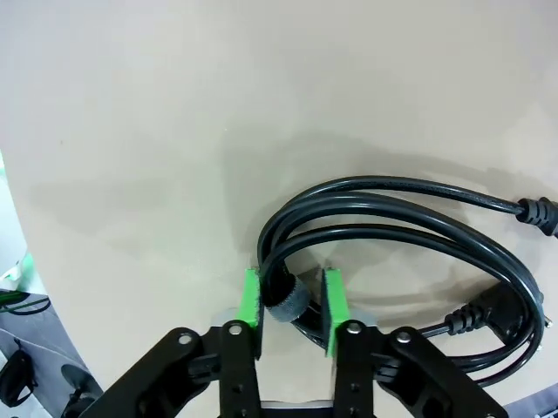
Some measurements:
> Which is further into the scene, the surface at (219, 290) or the surface at (398, 107)? Reply in plain English.
Out of the surface at (219, 290) and the surface at (398, 107), the one further from the camera is the surface at (219, 290).
> How far into the scene is the surface at (516, 117), counting from the camera? Reply in plain English.
In this image, the depth of the surface at (516, 117) is roughly 11.9 centimeters.
> Need depth of the surface at (534, 66) from the camera. Reply in plain English.
The camera is separated from the surface at (534, 66) by 10.8 centimeters.
> What distance separates the surface at (359, 74) from the camera? Reply in plain English.
Along the camera's viewing axis, the surface at (359, 74) is 12.0 centimeters out.
> So how far away from us is the surface at (340, 31) in this picture? Reply in plain English.
From the look of it, the surface at (340, 31) is 11.3 centimeters from the camera.
